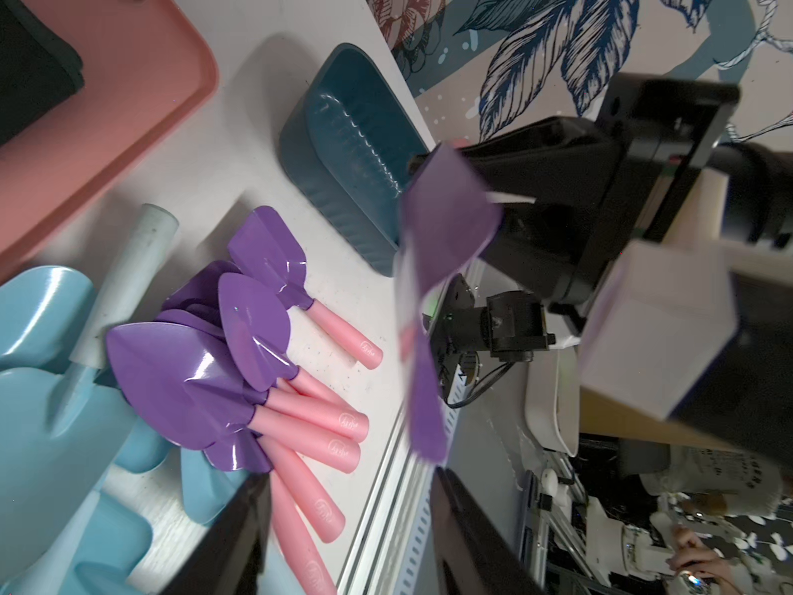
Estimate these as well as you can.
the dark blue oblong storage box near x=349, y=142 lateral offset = Left by 0.1 inches
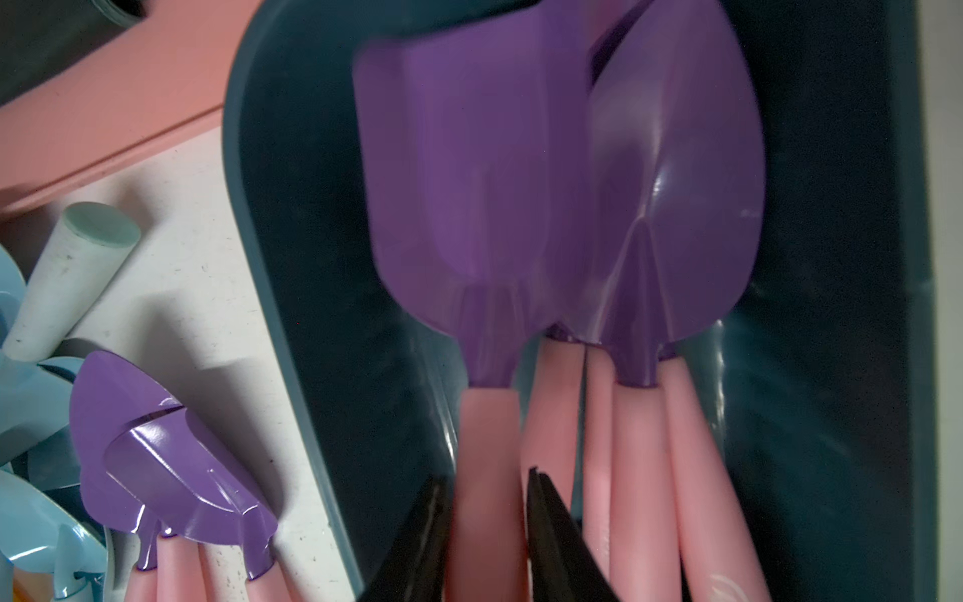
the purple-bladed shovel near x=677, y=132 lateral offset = Right by 2.2 inches
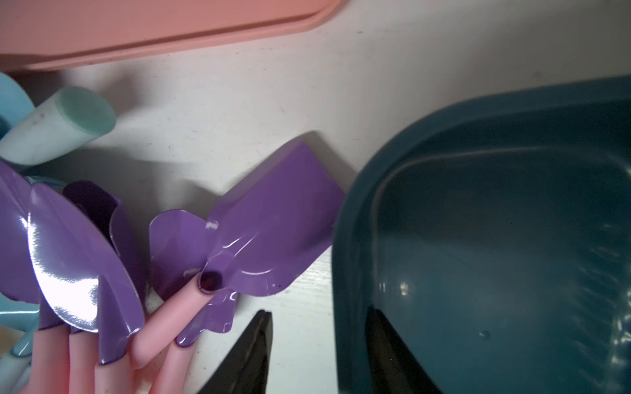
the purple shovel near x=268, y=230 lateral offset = Left by 1.1 inches
